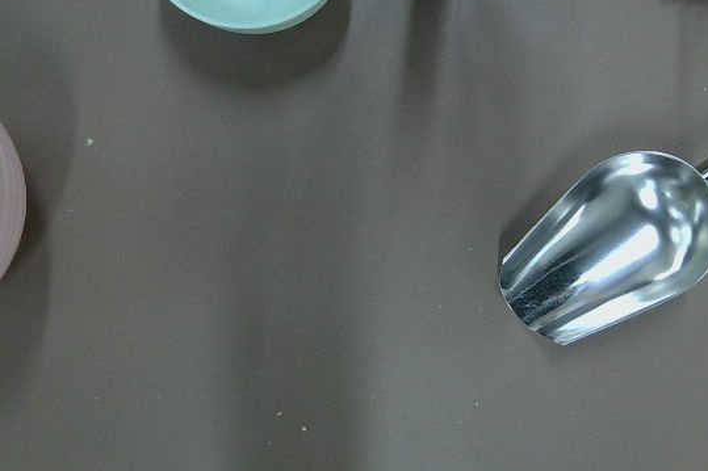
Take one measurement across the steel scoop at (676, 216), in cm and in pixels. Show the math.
Real size ≈ 8.6 cm
Edge pixels: (645, 151), (704, 274)
Apparent size = √((704 − 645)² + (274 − 151)²) = 136 px
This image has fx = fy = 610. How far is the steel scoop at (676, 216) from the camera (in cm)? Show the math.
Distance = focal length × real size / apparent size = 610 × 8.6 / 136 = 38.6 cm
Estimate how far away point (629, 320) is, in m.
0.421
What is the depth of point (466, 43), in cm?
43.6
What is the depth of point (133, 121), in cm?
42.5
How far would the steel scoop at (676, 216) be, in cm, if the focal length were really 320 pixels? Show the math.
Distance = focal length × real size / apparent size = 320 × 8.6 / 136 = 20.2 cm
